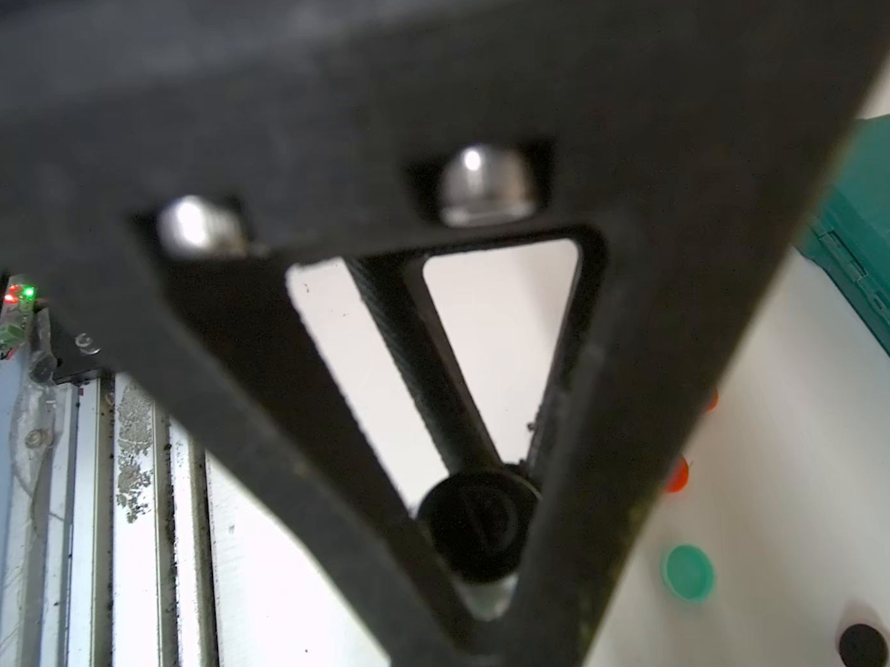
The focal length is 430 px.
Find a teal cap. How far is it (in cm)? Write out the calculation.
Position in the image: (685, 564)
Endpoints: (671, 591), (706, 555)
Size in the image = √((706 − 671)² + (591 − 555)²) = 50 px
Physical size ≈ 2.7 cm
Distance = focal length × physical size ÷ size in the image = 430 × 2.7 ÷ 50 = 23.2 cm
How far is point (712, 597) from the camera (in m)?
0.232
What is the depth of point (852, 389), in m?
0.287
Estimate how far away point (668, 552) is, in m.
0.240
